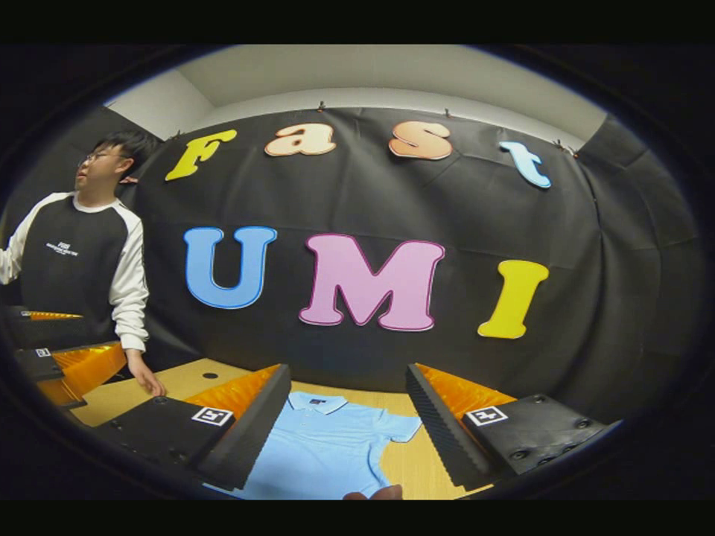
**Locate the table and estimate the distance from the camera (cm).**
[198, 376], 55.9 centimetres

